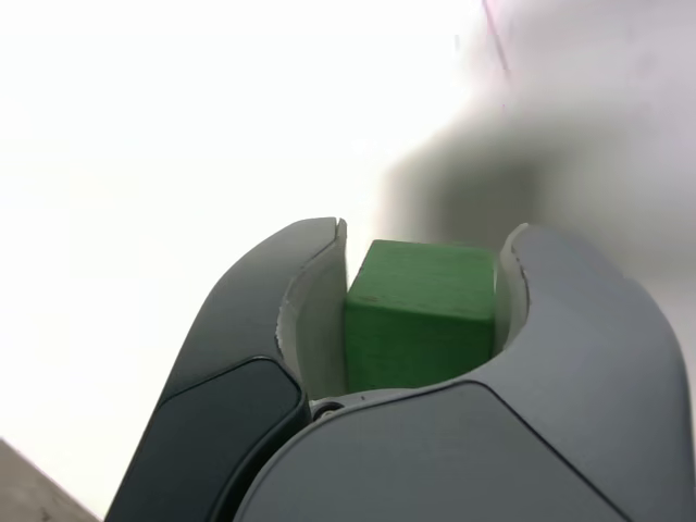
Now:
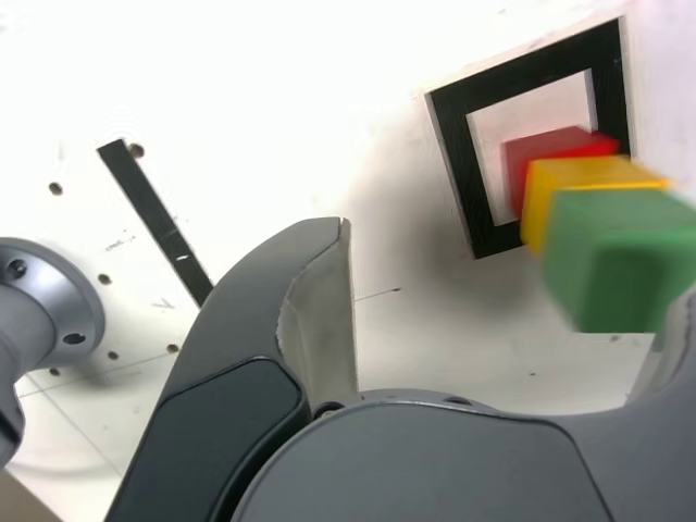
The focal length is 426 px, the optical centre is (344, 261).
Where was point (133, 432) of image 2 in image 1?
out of view
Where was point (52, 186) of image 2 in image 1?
hidden
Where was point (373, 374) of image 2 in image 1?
out of view
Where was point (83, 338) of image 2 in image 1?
out of view
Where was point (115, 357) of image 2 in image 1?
out of view
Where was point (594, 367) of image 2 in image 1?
out of view
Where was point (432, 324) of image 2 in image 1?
out of view
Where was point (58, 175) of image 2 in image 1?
hidden
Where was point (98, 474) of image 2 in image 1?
out of view
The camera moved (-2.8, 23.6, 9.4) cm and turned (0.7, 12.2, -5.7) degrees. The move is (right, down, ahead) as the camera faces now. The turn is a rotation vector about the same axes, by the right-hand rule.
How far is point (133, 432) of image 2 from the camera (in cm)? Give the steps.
Same point in image 1: out of view, so can't triangulate
Depth ≈ 36.8 cm
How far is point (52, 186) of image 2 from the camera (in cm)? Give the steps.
Same point in image 1: hidden, so can't triangulate
Depth ≈ 26.5 cm
